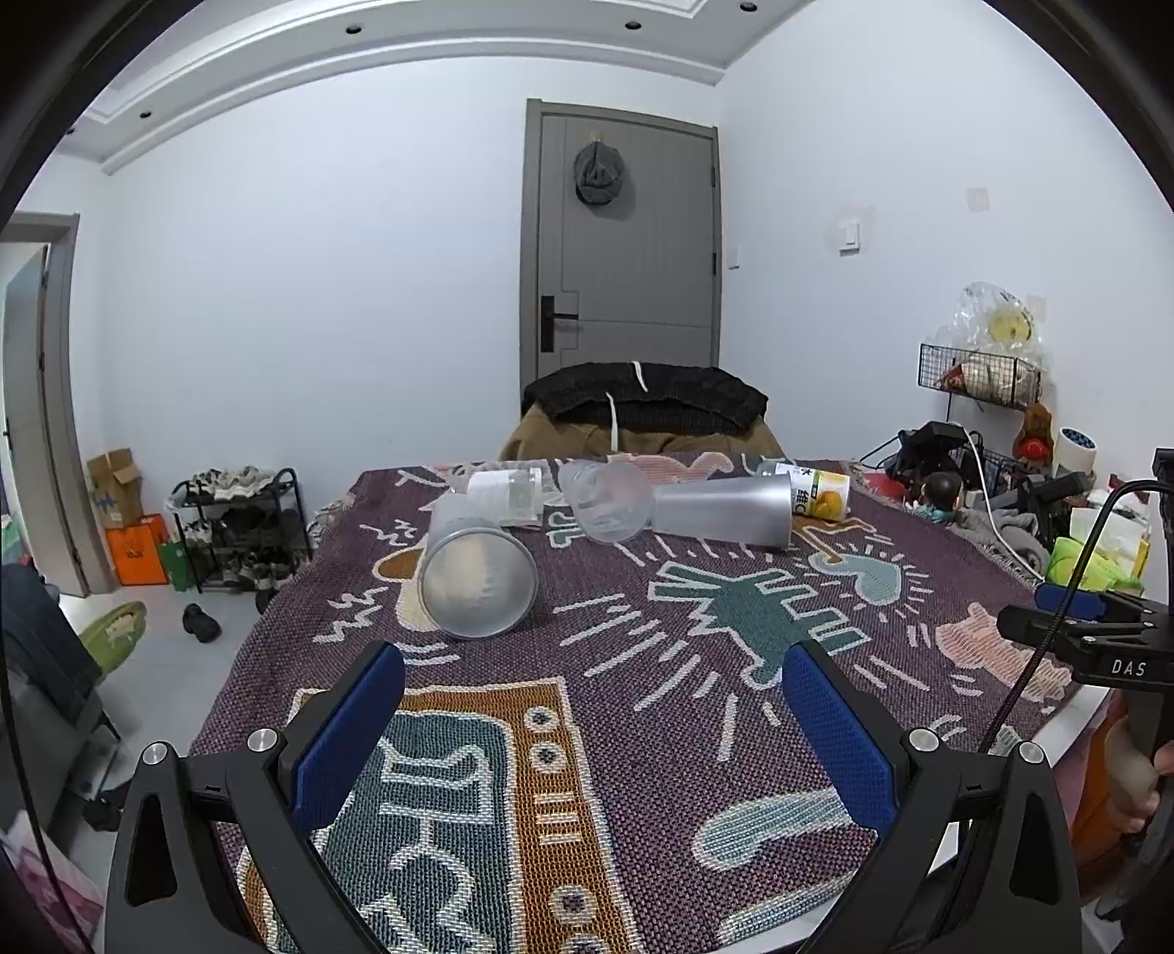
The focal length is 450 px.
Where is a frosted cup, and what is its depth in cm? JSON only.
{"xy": [478, 577], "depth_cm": 31.1}
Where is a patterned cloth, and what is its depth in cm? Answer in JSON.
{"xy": [601, 776], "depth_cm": 21.0}
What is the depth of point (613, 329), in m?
1.802
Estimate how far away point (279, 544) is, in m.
1.568
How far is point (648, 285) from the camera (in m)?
1.758
